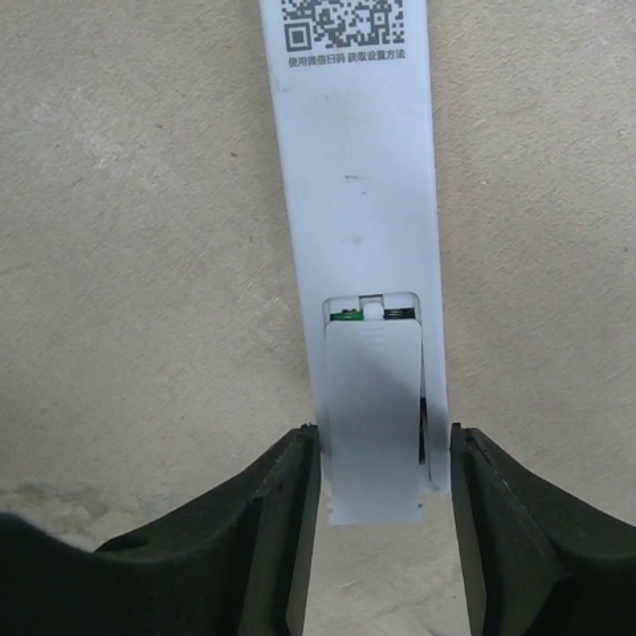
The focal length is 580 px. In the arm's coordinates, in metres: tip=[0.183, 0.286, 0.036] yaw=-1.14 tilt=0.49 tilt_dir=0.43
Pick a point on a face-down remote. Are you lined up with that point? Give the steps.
Face-down remote: pixel (358, 199)
Going straight down, the gripper lands at: (386, 422)
Error right in the picture ~ -0.006 m
Error up in the picture ~ 0.058 m
Picture right, in the arm's axes = (cos(yaw), sin(yaw)) = (cos(-1.14), sin(-1.14)) = (0.418, -0.909)
Picture up, in the arm's axes = (-sin(yaw), cos(yaw)) = (0.909, 0.418)
Move = error right * picture right + error up * picture up = -0.006 * (0.418, -0.909) + 0.058 * (0.909, 0.418) = (0.050, 0.030) m
Goal = tip + move = (0.183, 0.286) + (0.050, 0.030) = (0.233, 0.316) m
Distance to move = sqrt(0.050**2 + 0.030**2) = 0.058 m
Lined up (within 0.02 m)? 0.058 >= 0.02, so no
